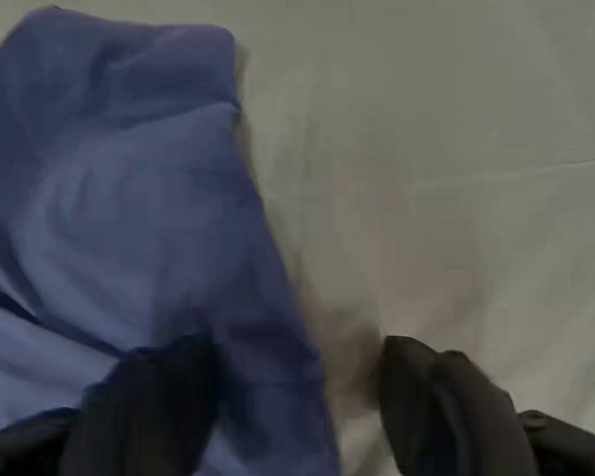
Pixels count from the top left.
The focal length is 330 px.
The image puts the point at x=450, y=322 at a depth of 116mm.
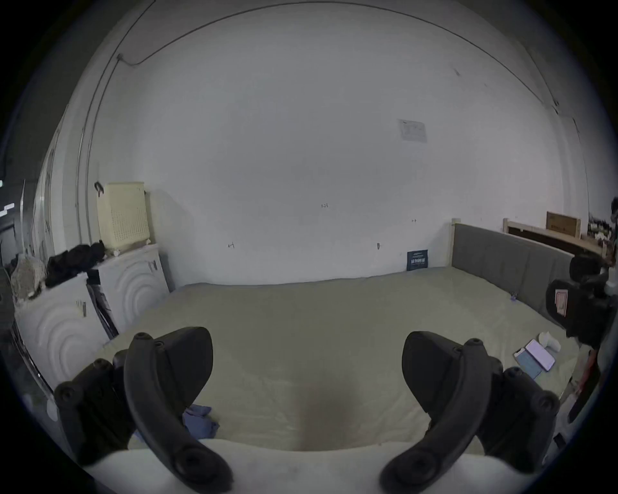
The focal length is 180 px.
The image puts the point at x=256, y=177 at a depth of 1054mm.
